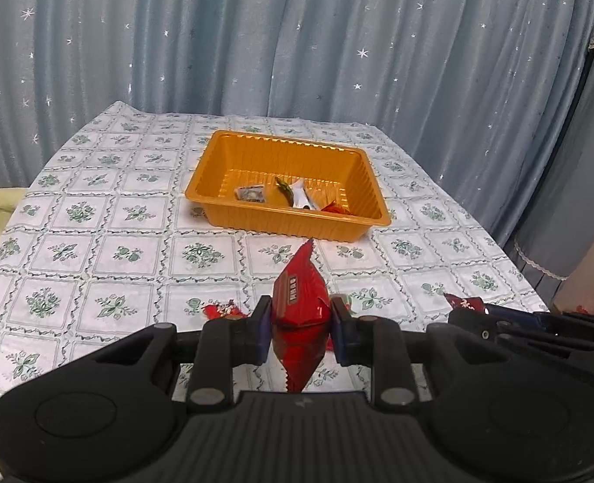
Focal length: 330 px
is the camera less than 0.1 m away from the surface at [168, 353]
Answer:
yes
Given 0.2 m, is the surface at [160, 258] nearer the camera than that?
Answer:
no
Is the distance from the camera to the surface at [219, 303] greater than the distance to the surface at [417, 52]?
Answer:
no
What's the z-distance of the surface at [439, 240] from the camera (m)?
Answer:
~0.512 m
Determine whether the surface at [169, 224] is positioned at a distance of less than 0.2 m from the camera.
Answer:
no
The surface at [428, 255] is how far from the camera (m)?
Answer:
~0.479 m
